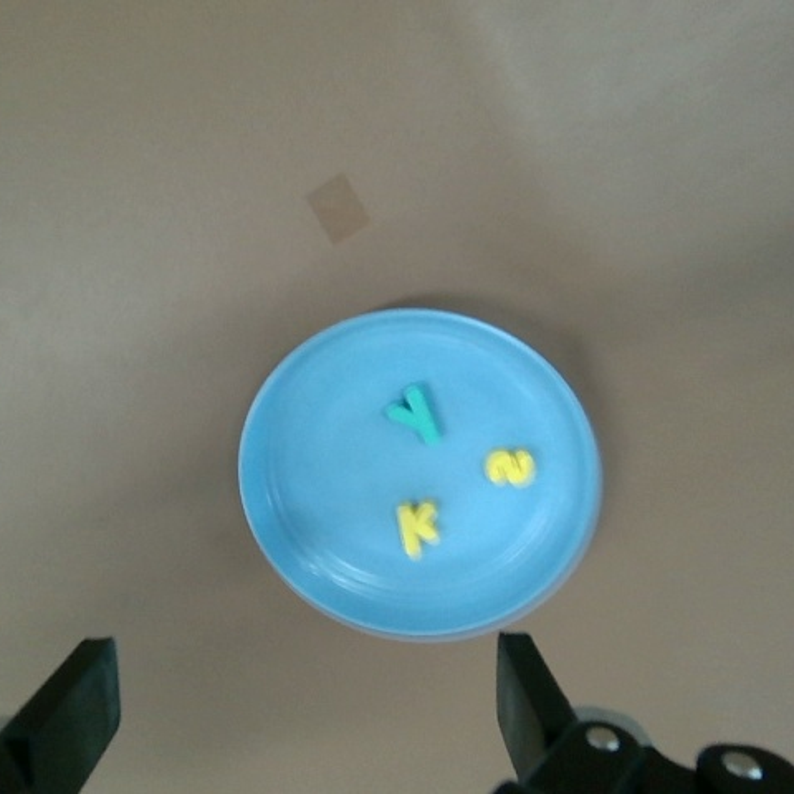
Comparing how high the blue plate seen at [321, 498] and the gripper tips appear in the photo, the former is higher.
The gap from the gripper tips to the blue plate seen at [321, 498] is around 0.220 m.
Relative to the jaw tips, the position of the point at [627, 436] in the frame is higher.
